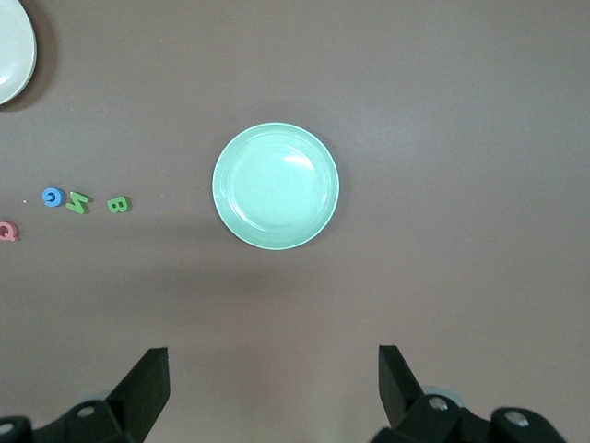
Distance, please: fingertips to the green plate at (275,175). (Unit: cm) -> 43.7 cm
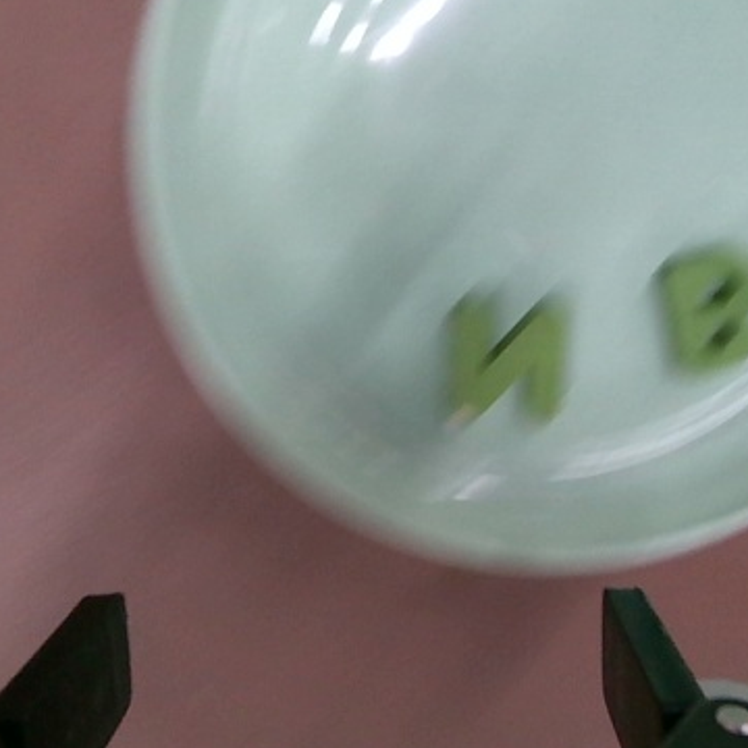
Distance, please: fingertips to the pale green plate at (512,61). (Unit: cm) -> 12.8 cm
